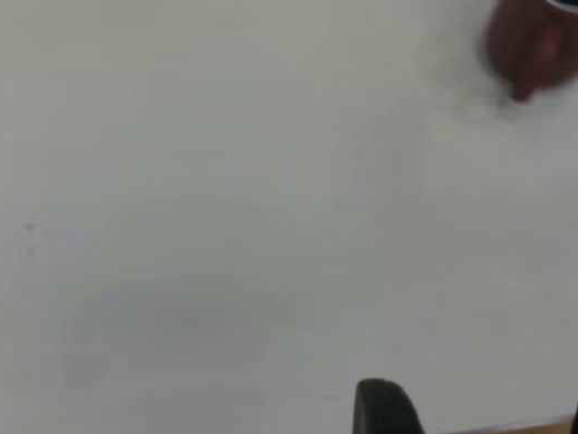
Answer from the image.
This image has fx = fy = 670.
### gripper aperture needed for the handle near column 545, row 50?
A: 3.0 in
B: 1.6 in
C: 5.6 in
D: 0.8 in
D

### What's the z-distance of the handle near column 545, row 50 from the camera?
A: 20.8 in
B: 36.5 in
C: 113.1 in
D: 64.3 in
A

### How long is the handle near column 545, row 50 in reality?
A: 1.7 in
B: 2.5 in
B

